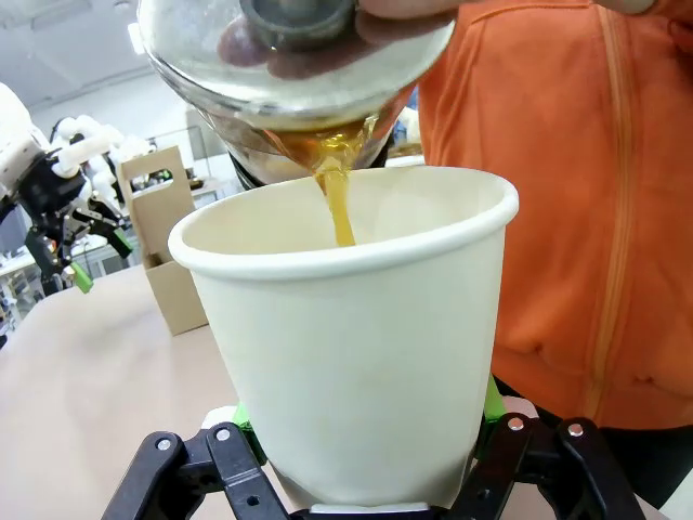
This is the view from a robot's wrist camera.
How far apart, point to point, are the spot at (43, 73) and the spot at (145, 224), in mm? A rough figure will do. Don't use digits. four thousand nine hundred seventy-four millimetres
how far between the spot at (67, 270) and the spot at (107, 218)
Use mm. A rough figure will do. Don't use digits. one hundred fifteen millimetres
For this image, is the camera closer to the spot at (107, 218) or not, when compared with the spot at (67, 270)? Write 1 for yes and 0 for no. 0
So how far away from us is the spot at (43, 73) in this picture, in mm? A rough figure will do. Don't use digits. three thousand two hundred eighty-eight millimetres
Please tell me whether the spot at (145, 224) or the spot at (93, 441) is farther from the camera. the spot at (145, 224)
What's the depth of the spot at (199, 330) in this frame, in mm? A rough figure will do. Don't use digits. four hundred sixty-two millimetres
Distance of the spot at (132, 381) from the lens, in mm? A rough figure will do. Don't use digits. three hundred sixty-eight millimetres
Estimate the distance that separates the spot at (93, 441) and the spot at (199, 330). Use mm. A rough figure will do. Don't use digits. two hundred three millimetres
